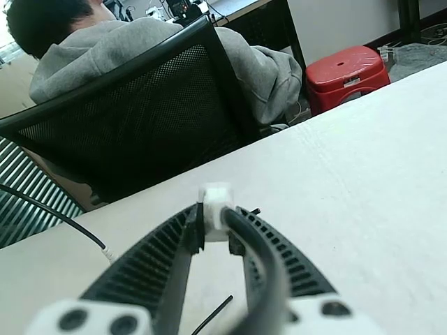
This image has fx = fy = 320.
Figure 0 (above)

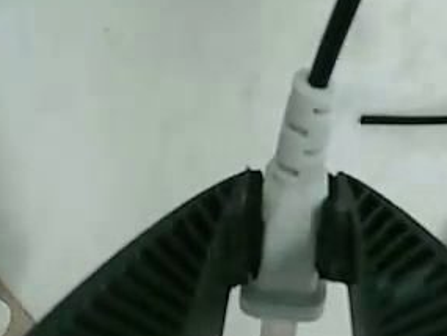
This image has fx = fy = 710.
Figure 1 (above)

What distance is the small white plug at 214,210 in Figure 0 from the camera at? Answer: ~0.131m
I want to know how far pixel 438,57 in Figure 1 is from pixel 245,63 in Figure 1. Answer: ~0.078m
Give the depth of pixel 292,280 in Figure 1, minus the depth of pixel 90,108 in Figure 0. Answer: -0.377m
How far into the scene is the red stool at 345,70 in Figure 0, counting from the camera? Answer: ~0.893m
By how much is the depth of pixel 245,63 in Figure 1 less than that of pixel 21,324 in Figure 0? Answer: 0.110m
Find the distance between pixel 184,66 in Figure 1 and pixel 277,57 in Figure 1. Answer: ~0.039m
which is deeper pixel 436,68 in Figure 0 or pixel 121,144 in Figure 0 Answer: Pixel 121,144 in Figure 0
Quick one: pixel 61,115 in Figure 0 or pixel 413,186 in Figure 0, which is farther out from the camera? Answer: Pixel 61,115 in Figure 0
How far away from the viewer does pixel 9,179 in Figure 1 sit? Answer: ~0.308m
